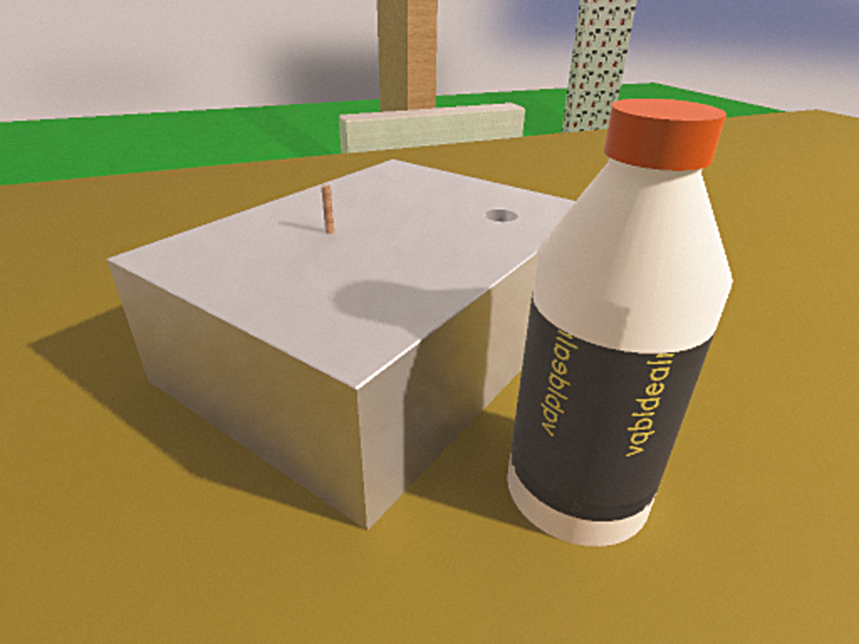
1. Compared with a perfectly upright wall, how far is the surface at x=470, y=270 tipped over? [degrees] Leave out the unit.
90
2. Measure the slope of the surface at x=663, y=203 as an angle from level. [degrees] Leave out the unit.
61
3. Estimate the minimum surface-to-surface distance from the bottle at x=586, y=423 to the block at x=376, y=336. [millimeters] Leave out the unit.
28
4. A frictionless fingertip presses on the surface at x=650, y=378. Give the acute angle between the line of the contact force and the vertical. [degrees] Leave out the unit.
90
